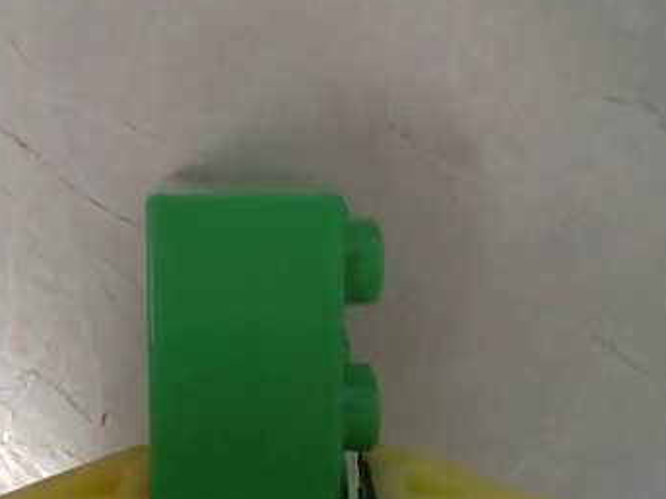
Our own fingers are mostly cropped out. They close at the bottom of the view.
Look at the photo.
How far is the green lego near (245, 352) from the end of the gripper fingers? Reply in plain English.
Straight-line range from the fingertips to the green lego near (245, 352): 2.9 cm.
